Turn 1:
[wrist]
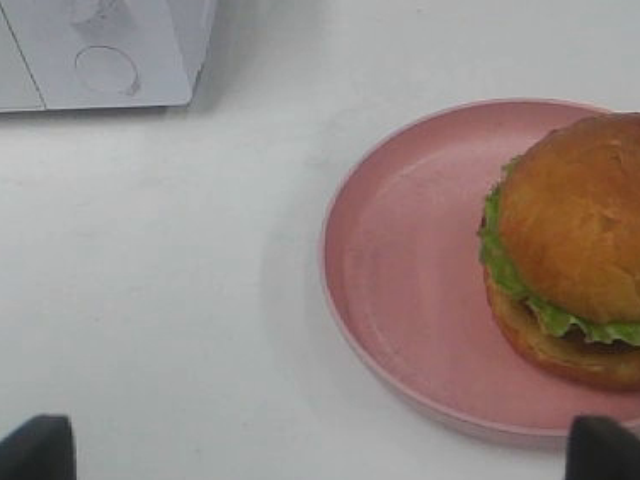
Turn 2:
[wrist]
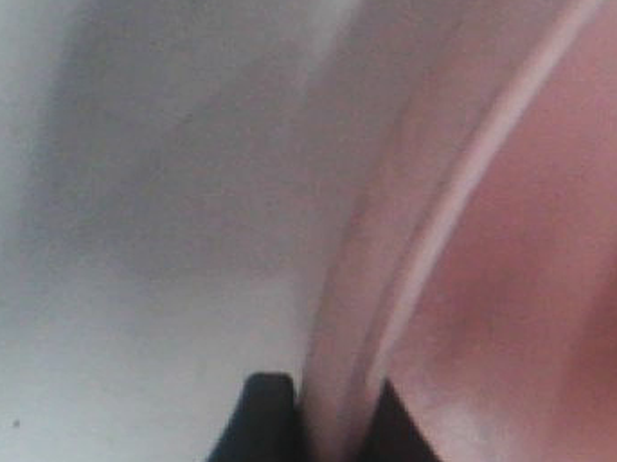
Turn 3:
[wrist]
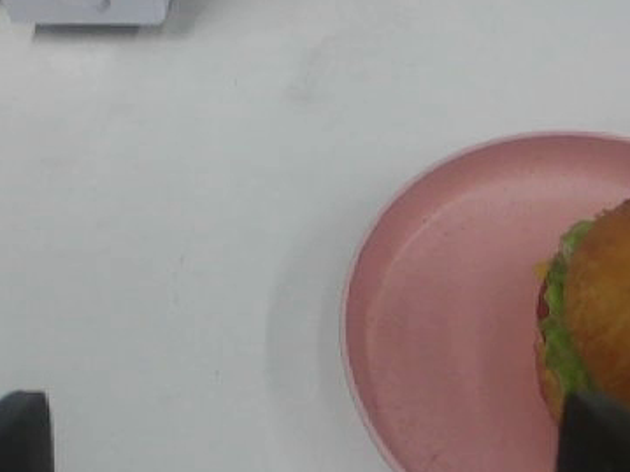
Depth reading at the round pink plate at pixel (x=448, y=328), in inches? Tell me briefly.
Estimated at 15.5 inches.

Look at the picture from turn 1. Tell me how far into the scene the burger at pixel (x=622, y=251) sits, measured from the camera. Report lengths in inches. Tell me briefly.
13.0 inches, roughly.

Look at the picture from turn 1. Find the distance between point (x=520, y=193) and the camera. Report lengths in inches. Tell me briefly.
I'd say 14.4 inches.

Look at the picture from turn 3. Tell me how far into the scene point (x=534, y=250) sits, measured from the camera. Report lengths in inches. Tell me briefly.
Its depth is about 16.4 inches.

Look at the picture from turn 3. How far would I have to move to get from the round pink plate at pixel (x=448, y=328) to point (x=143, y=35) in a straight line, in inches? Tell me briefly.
I get 10.5 inches.

